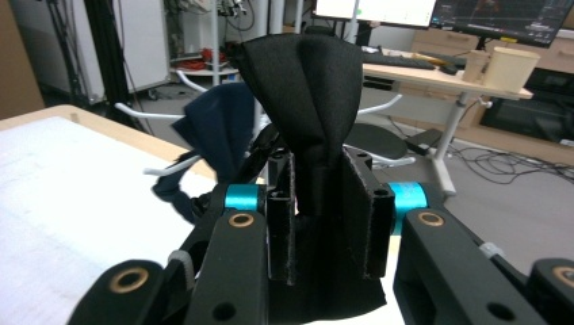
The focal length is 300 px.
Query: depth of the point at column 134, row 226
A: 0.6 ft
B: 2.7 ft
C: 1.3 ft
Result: C
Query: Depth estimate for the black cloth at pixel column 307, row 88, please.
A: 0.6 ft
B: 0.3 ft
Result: B
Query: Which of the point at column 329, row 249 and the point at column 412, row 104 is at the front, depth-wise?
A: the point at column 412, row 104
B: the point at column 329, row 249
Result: B
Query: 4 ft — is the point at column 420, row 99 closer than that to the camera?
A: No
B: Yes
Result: A
